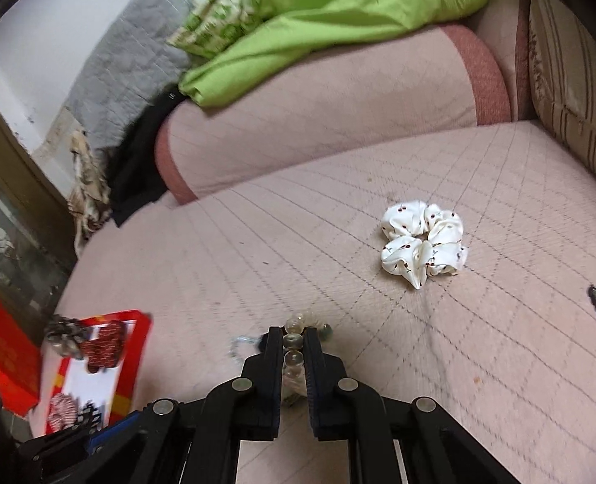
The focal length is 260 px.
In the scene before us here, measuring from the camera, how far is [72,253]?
0.939 m

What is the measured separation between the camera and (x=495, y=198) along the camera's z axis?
0.228 m

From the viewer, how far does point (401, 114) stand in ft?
1.250

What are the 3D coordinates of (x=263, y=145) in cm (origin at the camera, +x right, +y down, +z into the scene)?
(-6.5, -18.8, 46.7)

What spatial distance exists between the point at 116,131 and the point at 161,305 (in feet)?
2.015

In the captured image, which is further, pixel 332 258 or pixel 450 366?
pixel 332 258

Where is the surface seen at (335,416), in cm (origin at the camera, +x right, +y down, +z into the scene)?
(1.2, 5.4, 6.5)

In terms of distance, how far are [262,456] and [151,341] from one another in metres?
0.224

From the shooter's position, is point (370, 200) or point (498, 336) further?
point (370, 200)

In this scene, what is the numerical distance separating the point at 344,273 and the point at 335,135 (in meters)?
0.289

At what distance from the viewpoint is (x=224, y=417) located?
0.195 ft

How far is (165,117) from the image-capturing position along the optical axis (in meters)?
0.542

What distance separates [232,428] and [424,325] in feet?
0.570

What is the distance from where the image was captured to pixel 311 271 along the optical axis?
26.8 cm

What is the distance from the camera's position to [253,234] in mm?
351

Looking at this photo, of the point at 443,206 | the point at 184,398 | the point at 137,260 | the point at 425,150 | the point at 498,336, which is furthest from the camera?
the point at 137,260

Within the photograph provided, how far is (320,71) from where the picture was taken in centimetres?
37.6

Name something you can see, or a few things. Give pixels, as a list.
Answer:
- pale blue bracelet [234,347]
